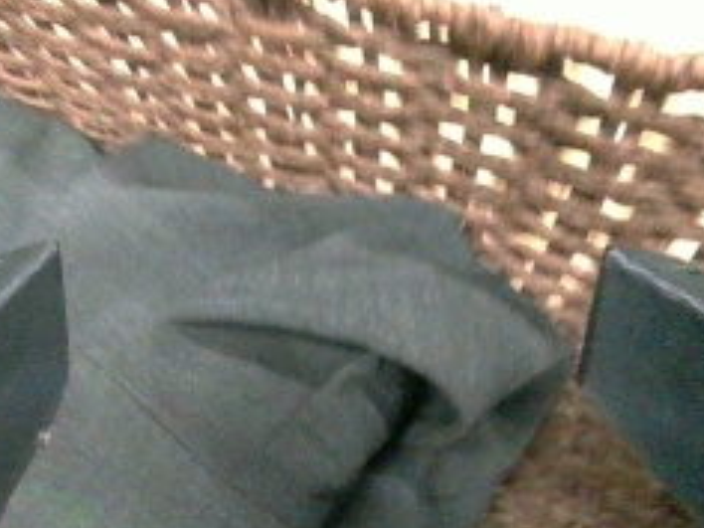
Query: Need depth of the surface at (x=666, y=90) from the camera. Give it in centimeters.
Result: The surface at (x=666, y=90) sits about 13.0cm away.
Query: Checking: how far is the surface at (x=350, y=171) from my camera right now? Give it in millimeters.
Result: It's 179mm away.
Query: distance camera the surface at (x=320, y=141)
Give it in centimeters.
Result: 17.3cm, roughly.
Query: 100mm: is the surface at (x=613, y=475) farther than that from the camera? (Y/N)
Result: Y
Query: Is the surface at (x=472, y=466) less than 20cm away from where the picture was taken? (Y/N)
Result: Y
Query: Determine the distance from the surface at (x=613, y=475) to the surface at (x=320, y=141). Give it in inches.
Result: approx 5.0in
